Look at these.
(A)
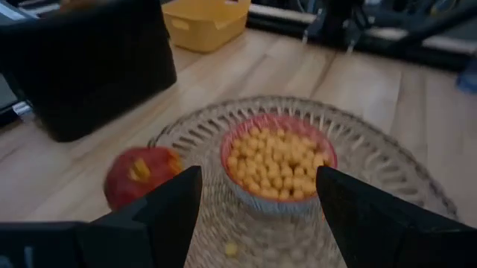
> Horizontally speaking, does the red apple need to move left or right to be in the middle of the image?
right
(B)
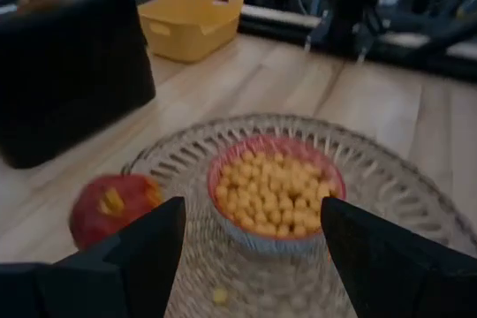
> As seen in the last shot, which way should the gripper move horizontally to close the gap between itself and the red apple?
left
